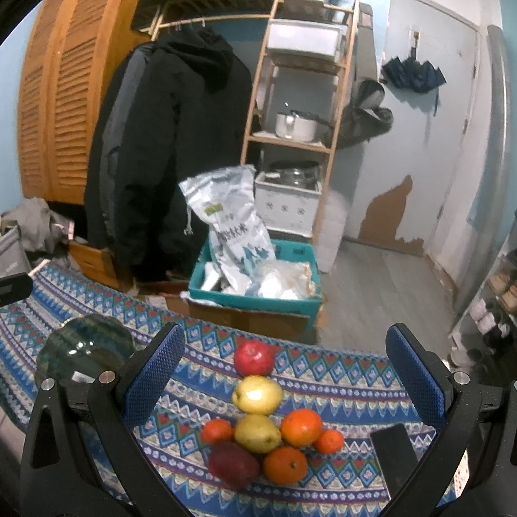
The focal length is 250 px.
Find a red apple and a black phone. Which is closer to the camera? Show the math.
Red apple: pixel (254, 357), depth ≈ 37.8 cm
Black phone: pixel (395, 449), depth ≈ 29.2 cm
Depths: 29.2 < 37.8
Closer: black phone
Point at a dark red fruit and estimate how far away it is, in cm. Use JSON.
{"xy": [232, 463], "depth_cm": 21.7}
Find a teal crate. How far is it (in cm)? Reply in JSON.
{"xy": [257, 294], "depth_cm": 64.1}
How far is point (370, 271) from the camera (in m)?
1.474
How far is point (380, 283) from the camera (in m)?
1.372
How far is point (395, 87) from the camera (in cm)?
114.7
